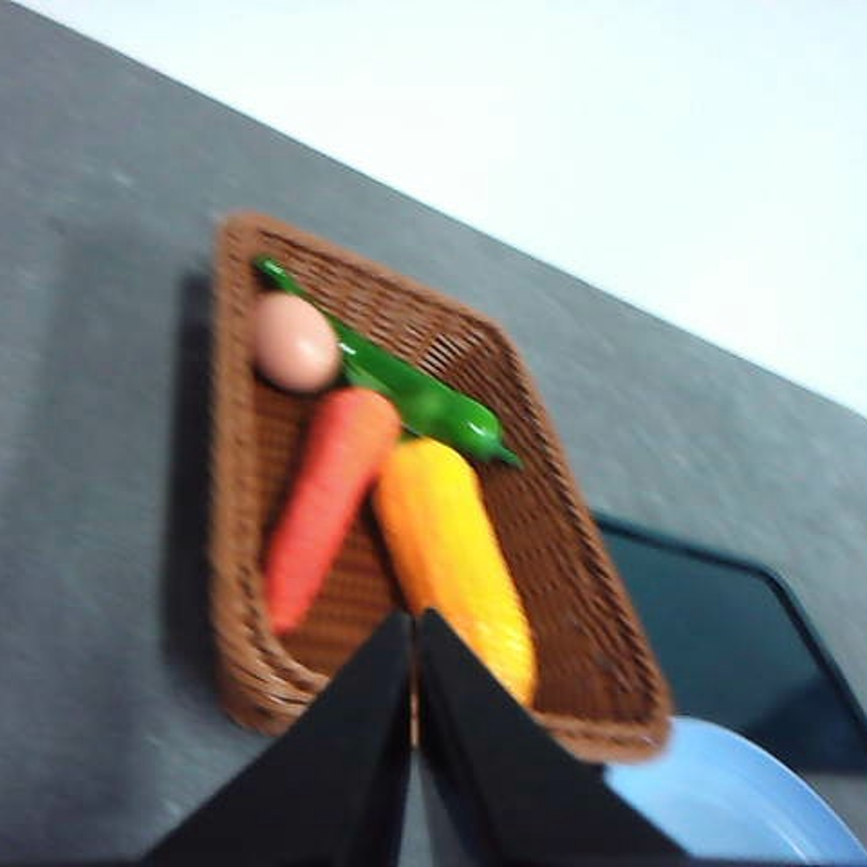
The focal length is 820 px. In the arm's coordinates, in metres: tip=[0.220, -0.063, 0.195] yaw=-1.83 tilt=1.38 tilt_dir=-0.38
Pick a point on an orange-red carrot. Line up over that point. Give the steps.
Orange-red carrot: pixel (329, 503)
Where the gripper would land: below the image
Offset right in the image ≈ 0.030 m
Offset up in the image ≈ 0.188 m
Image right, in the arm's axes = (cos(yaw), sin(yaw)) = (cos(-1.83), sin(-1.83)) = (-0.256, -0.967)
Image up, in the arm's axes = (-sin(yaw), cos(yaw)) = (0.967, -0.256)
Move = offset right × image right + offset up × image up = 0.030 × (-0.256, -0.967) + 0.188 × (0.967, -0.256) = (0.174, -0.077) m
New position = tip + move = (0.220, -0.063) + (0.174, -0.077) = (0.394, -0.140) m
Distance to move = √(0.174² + (-0.077)²) = 0.190 m
Lined up to begin with (within 0.02 m)? 0.190 ≥ 0.02, so no
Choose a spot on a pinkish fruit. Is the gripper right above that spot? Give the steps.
Pinkish fruit: pixel (295, 340)
Where the gripper would land: below the image
Offset right in the image ≈ -0.004 m
Offset up in the image ≈ 0.289 m
Image right, in the arm's axes = (cos(yaw), sin(yaw)) = (cos(-1.83), sin(-1.83)) = (-0.256, -0.967)
Image up, in the arm's axes = (-sin(yaw), cos(yaw)) = (0.967, -0.256)
Move = offset right × image right + offset up × image up = -0.004 × (-0.256, -0.967) + 0.289 × (0.967, -0.256) = (0.280, -0.070) m
New position = tip + move = (0.220, -0.063) + (0.280, -0.070) = (0.500, -0.133) m
Distance to move = √(0.280² + (-0.070)²) = 0.289 m
Lined up (within 0.02 m)? 0.289 ≥ 0.02, so no
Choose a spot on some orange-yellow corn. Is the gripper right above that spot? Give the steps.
Orange-yellow corn: pixel (456, 564)
Where the gripper would land: below the image
Offset right in the image ≈ 0.087 m
Offset up in the image ≈ 0.172 m
Image right, in the arm's axes = (cos(yaw), sin(yaw)) = (cos(-1.83), sin(-1.83)) = (-0.256, -0.967)
Image up, in the arm's axes = (-sin(yaw), cos(yaw)) = (0.967, -0.256)
Move = offset right × image right + offset up × image up = 0.087 × (-0.256, -0.967) + 0.172 × (0.967, -0.256) = (0.144, -0.128) m
New position = tip + move = (0.220, -0.063) + (0.144, -0.128) = (0.364, -0.191) m
Distance to move = √(0.144² + (-0.128)²) = 0.193 m
Lined up (within 0.02 m)? 0.193 ≥ 0.02, so no
